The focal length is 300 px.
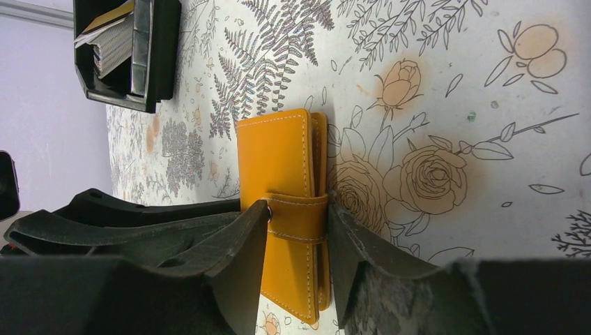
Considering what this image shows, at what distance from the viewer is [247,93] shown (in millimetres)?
212

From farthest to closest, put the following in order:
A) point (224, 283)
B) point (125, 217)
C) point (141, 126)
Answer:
point (141, 126), point (125, 217), point (224, 283)

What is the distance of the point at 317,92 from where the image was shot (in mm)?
158

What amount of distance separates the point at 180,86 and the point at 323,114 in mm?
220

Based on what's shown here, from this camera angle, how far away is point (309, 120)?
0.14m

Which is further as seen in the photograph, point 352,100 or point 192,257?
point 352,100

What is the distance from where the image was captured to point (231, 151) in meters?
0.23

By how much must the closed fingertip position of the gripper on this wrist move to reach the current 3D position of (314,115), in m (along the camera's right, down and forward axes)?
(0.009, -0.046, 0.004)

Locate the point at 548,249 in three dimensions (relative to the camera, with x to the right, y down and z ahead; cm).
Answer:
(7.3, 2.3, 8.7)

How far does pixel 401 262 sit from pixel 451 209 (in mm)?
45

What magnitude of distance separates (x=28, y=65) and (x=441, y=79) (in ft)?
2.88

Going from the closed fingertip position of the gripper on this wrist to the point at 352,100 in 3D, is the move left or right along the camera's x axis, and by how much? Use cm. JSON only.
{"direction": "right", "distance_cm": 2.6}

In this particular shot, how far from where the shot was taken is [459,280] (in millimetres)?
33

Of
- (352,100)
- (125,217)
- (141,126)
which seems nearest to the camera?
(352,100)

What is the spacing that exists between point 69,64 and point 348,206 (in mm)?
842

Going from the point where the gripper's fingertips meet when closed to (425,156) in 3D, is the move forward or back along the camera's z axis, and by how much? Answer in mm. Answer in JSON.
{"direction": "back", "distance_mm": 35}

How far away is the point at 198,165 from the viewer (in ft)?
0.94

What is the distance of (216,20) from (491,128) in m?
0.22

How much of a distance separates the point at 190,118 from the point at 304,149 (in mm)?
190

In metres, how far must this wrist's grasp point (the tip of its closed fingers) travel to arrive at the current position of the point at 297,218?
0.005

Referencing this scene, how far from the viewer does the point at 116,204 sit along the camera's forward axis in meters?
0.21

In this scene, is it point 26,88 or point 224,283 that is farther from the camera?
point 26,88

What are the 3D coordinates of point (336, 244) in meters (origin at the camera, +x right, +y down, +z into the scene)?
(0.015, 0.028, 0.114)

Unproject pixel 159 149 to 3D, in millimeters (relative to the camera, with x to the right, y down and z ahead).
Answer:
(-178, -28, 384)

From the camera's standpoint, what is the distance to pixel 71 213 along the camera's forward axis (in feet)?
0.65

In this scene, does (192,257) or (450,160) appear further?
(450,160)

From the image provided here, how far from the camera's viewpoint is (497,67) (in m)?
0.10
